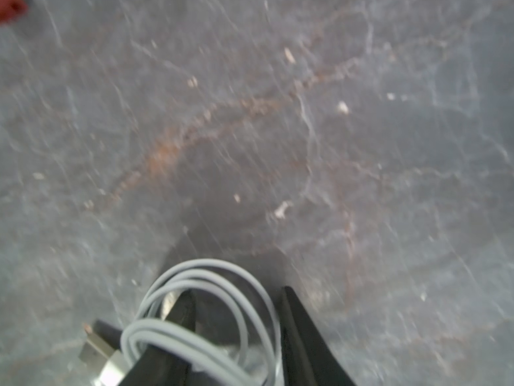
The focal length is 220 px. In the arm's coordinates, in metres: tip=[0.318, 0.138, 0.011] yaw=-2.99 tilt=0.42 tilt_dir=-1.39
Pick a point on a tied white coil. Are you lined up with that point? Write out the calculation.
Tied white coil: pixel (170, 337)
Going straight down, the gripper lands at: (235, 304)
Gap right in the image ≈ -0.022 m
Gap up in the image ≈ 0.003 m
Image right, in the arm's axes = (cos(yaw), sin(yaw)) = (cos(-2.99), sin(-2.99)) = (-0.989, -0.151)
Image up, in the arm's axes = (-sin(yaw), cos(yaw)) = (0.151, -0.989)
Move = gap right * image right + gap up * image up = -0.022 * (-0.989, -0.151) + 0.003 * (0.151, -0.989) = (0.022, 0.000) m
New position = tip + move = (0.318, 0.138) + (0.022, 0.000) = (0.340, 0.138) m
Distance to move = sqrt(0.022^2 + 0.000^2) = 0.022 m
Lined up (within 0.02 m)? 0.022 >= 0.02, so no
